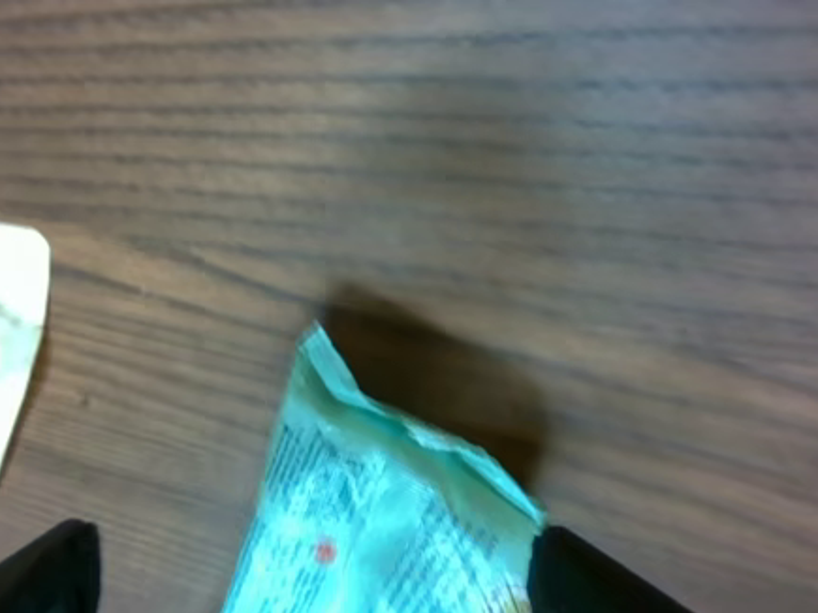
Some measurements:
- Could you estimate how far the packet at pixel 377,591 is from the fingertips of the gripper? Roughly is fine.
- 59mm
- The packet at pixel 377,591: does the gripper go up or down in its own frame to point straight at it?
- down
